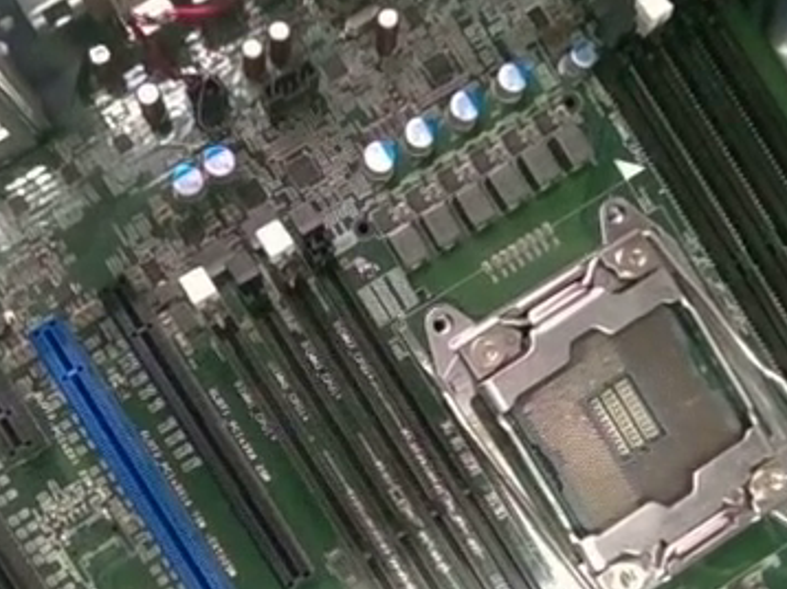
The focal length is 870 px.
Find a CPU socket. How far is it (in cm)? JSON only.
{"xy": [636, 431], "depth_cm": 23.1}
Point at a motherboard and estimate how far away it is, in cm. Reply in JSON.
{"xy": [447, 332], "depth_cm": 22.9}
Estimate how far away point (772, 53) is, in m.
0.237
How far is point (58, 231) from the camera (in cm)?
22.6
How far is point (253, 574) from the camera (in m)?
0.226
